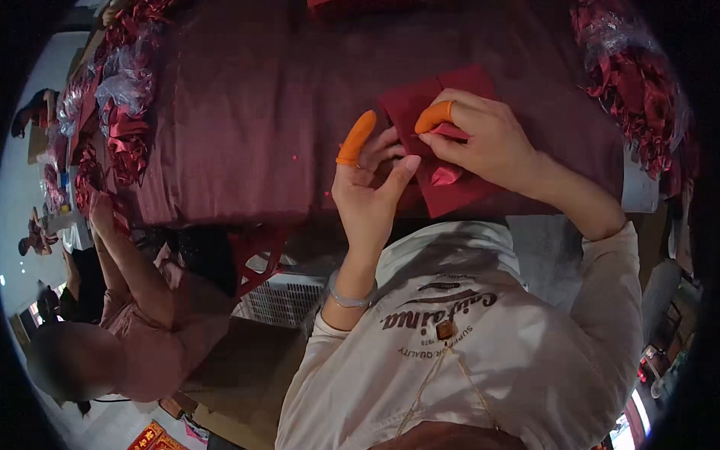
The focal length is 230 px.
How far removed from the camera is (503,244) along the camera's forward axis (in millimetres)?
403

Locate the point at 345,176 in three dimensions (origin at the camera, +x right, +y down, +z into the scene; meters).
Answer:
(-0.014, -0.046, 0.216)

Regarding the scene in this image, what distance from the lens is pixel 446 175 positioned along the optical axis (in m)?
0.22

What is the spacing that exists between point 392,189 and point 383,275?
253mm

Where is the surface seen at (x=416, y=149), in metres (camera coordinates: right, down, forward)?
(0.055, -0.073, 0.212)

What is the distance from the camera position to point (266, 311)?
4.331ft

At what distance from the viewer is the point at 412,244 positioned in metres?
0.46

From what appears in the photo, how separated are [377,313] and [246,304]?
134.9 centimetres

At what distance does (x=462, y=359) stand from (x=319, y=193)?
0.24m

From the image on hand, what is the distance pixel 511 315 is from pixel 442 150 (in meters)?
0.18

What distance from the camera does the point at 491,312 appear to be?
0.20m

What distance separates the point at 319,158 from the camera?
262mm

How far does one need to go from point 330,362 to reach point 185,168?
0.38 m

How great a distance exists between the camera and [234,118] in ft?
0.88

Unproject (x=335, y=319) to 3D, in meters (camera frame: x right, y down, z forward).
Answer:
(-0.035, 0.138, 0.322)

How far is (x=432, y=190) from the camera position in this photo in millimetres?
234

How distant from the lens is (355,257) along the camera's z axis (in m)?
0.26
